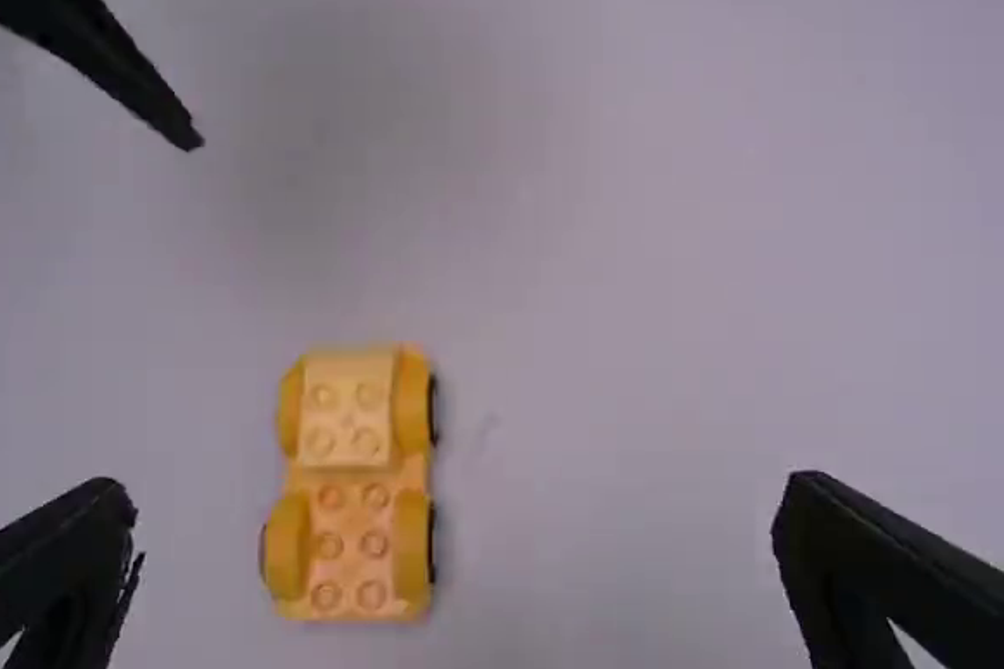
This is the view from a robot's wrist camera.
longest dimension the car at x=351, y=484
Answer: 0.092 metres
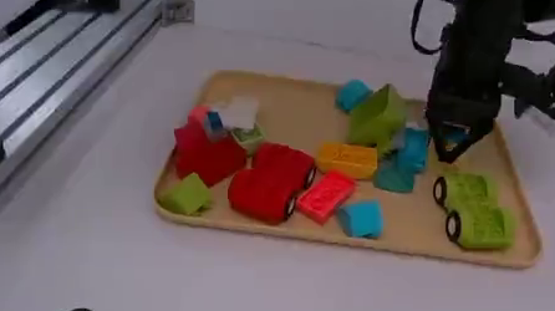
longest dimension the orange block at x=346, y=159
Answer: 0.061 metres
